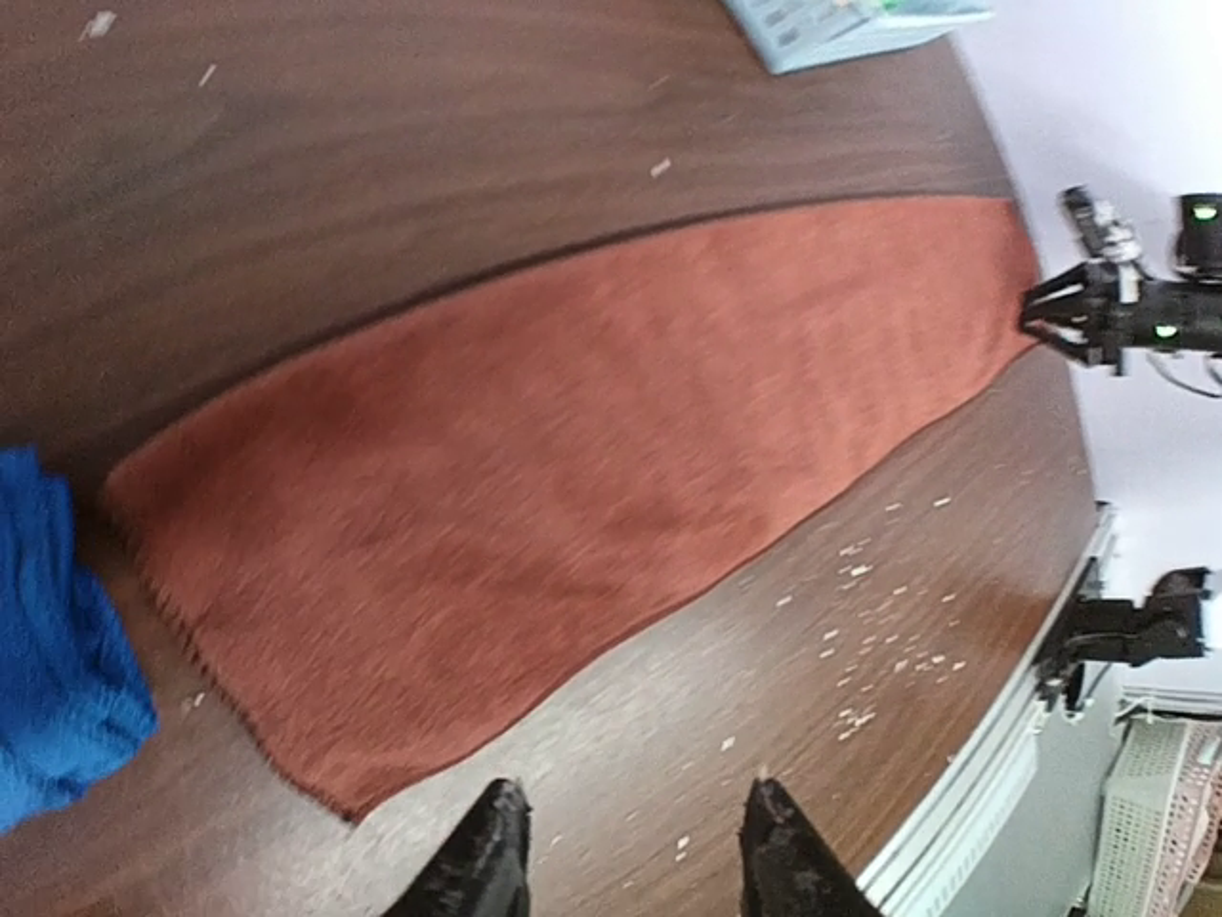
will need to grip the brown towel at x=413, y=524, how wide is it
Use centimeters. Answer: 14.9 cm
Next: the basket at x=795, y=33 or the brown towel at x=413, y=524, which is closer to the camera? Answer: the brown towel
